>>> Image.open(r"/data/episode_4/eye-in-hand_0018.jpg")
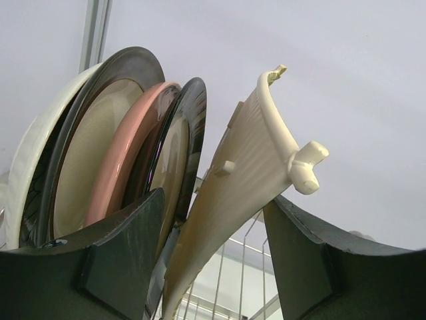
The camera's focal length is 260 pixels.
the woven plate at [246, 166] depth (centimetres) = 14.9
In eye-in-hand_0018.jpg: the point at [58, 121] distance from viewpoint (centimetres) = 14.7
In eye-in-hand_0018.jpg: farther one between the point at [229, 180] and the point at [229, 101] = point at [229, 101]
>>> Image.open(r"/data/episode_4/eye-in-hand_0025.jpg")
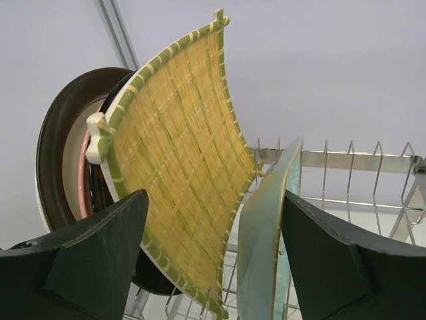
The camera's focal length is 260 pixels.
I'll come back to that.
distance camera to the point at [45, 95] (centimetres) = 40.3
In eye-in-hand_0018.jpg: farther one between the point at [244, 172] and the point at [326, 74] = point at [326, 74]
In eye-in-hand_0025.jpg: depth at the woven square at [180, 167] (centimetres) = 21.8
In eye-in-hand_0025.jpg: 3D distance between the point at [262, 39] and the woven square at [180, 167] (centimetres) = 38.2
